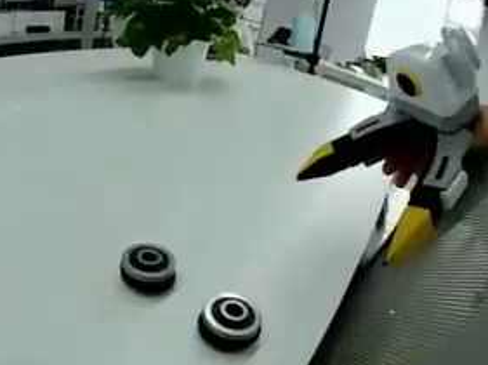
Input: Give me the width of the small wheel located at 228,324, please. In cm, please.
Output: To grasp the small wheel located at 228,324, the gripper must open about 4.4 centimetres.
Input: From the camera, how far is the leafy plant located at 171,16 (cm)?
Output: Along the camera's viewing axis, the leafy plant located at 171,16 is 80.5 centimetres out.
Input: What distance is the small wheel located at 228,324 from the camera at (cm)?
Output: The range from the camera to the small wheel located at 228,324 is 24.0 centimetres.
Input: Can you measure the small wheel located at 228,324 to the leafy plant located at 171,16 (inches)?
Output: From the small wheel located at 228,324 to the leafy plant located at 171,16 it is 31.7 inches.
